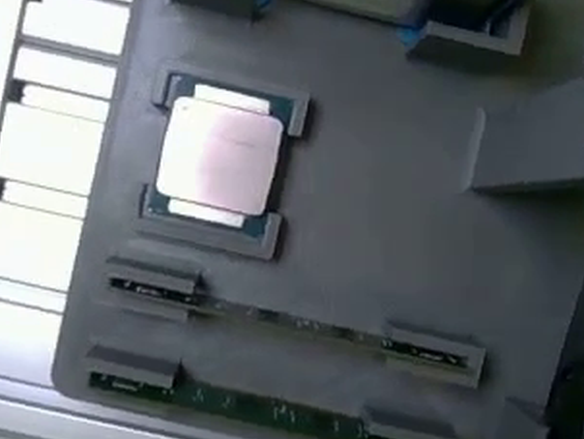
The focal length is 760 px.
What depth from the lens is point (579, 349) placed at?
26.8cm

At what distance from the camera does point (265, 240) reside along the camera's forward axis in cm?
28.9

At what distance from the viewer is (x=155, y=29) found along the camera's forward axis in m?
0.298

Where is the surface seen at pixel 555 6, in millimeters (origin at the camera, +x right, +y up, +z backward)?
(102, 82, -305)

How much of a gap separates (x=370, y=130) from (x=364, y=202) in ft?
0.092

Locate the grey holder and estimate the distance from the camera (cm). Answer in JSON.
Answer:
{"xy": [412, 219], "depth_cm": 30.3}

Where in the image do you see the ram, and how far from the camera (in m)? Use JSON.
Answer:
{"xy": [258, 407], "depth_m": 0.291}

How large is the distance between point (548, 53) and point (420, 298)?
108 mm

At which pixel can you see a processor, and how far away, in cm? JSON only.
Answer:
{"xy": [221, 161], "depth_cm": 28.5}

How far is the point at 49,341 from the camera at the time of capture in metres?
0.303

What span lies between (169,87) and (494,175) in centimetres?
12.4

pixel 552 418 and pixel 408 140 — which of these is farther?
pixel 408 140

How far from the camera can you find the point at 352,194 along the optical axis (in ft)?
0.990

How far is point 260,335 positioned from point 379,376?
50mm

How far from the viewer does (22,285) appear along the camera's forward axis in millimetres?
306

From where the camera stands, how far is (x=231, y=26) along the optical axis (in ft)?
0.980

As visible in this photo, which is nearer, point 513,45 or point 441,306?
point 513,45

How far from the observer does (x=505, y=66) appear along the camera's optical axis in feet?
0.998

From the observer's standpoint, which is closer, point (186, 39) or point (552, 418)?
point (552, 418)

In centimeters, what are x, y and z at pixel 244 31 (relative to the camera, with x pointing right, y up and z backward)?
(-1.9, 7.2, -29.9)
